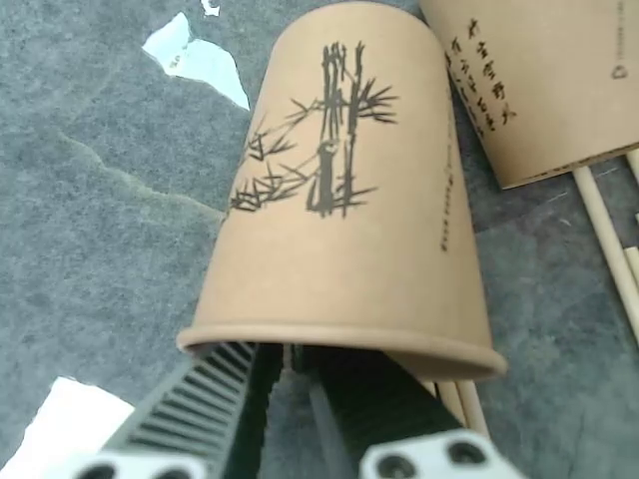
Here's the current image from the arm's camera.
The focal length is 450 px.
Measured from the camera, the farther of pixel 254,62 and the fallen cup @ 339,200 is pixel 254,62.
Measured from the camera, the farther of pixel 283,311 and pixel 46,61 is pixel 46,61.
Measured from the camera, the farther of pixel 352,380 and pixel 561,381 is pixel 561,381.
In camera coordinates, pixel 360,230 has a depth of 89 millimeters.
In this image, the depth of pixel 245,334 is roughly 83 millimeters.
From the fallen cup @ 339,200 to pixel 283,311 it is 26 millimeters.
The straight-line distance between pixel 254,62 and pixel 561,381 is 149 millimeters.
